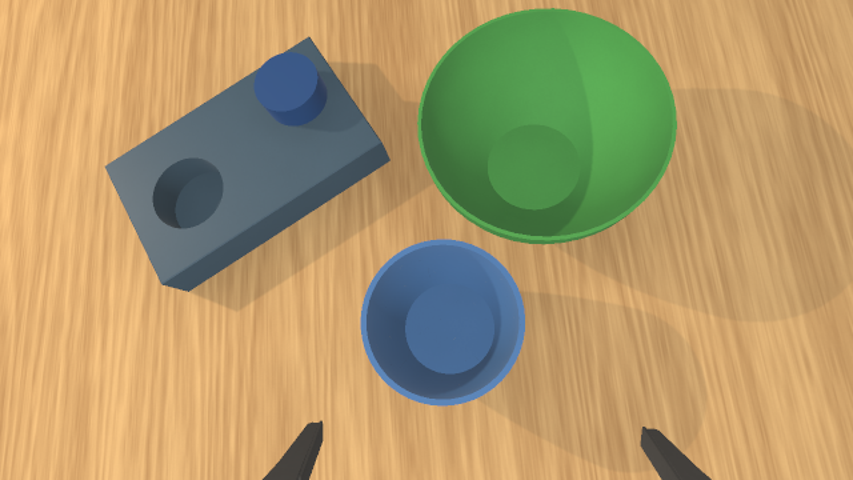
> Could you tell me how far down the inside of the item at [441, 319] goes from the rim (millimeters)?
34
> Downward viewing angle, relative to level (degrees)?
74
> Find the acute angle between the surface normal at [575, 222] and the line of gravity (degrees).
55
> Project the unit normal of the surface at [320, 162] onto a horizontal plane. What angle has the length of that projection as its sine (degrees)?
0
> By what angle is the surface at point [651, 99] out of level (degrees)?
77
